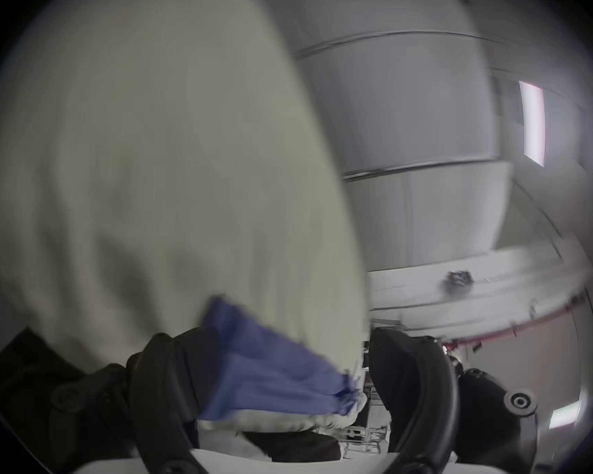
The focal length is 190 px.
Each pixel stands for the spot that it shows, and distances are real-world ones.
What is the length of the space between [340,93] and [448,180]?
1093 mm

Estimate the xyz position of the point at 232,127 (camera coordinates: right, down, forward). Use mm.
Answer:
(-83, -145, 221)

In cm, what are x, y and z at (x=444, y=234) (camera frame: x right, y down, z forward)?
(148.0, -3.9, 159.0)

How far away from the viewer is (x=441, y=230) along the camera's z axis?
1574 millimetres

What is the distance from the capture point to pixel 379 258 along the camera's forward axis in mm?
2020

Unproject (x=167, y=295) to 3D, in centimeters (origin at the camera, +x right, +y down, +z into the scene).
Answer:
(-9.8, 4.3, 12.2)

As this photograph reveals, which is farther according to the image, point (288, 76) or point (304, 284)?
point (288, 76)

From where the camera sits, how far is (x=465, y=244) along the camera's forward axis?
5.163 feet

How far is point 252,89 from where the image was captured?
271 mm

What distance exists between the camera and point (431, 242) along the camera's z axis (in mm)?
1699

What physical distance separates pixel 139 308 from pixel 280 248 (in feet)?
0.68

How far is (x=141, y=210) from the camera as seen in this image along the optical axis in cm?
11.3

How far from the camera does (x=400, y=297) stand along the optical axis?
2405mm

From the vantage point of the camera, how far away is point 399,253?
6.260ft

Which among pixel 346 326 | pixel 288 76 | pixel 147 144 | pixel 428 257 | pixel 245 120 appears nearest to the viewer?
pixel 147 144

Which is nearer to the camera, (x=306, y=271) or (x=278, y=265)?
(x=278, y=265)

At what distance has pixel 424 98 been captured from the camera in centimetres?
93.2

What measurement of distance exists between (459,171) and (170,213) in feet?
6.02

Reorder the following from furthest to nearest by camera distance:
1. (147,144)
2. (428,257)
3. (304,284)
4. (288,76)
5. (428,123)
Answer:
(428,257) > (428,123) > (288,76) > (304,284) > (147,144)

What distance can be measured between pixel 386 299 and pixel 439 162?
1.96m

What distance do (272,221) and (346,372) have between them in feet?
2.15

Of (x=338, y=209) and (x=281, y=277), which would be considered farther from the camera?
(x=338, y=209)

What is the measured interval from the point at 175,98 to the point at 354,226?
0.98 meters
